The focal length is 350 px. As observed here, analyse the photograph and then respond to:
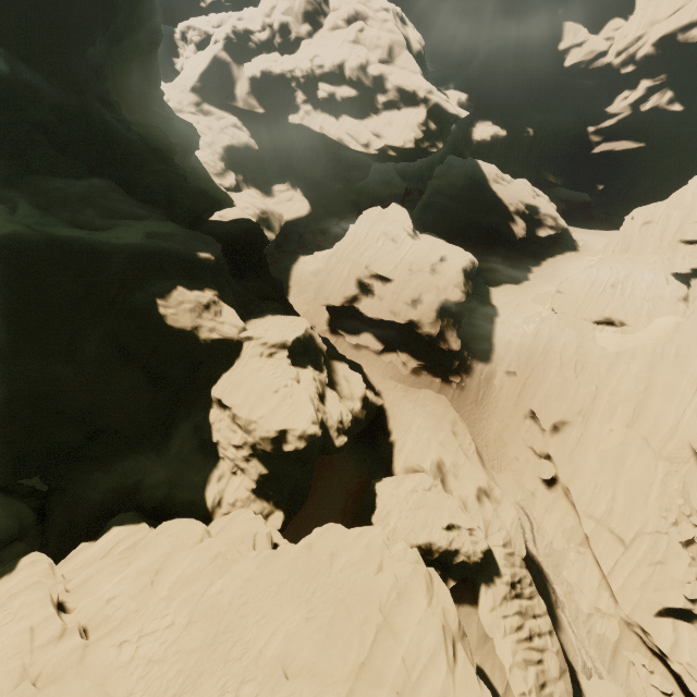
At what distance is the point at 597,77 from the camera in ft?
203

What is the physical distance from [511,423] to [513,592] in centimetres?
1427

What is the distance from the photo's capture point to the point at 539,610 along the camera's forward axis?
19.3 m

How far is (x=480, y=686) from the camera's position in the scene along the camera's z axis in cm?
1252

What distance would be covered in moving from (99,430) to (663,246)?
52.5 meters

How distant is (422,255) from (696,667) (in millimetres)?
33431

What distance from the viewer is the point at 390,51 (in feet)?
145

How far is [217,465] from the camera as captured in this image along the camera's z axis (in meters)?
17.7

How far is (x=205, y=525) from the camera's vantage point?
50.0ft

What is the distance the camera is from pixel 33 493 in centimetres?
1736

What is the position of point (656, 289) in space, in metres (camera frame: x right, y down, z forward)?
(28.15, -5.43, 31.89)

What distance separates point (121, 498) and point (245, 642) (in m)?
9.81

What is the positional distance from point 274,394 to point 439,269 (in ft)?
79.7

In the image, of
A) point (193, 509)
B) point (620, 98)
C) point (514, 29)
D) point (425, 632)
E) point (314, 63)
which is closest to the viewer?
point (425, 632)

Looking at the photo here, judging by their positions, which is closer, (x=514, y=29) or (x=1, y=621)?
(x=1, y=621)

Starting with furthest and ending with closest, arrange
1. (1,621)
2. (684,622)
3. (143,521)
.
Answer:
(684,622), (143,521), (1,621)

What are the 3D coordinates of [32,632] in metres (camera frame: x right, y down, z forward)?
(-9.07, 8.13, 9.99)

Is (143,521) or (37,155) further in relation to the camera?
(37,155)

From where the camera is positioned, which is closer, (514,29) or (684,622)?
(684,622)

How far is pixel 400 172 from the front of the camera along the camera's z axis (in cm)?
6631

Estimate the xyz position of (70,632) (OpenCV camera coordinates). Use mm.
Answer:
(-8303, 8465, 10398)

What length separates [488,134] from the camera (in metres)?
65.8

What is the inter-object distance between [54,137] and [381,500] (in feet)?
97.6
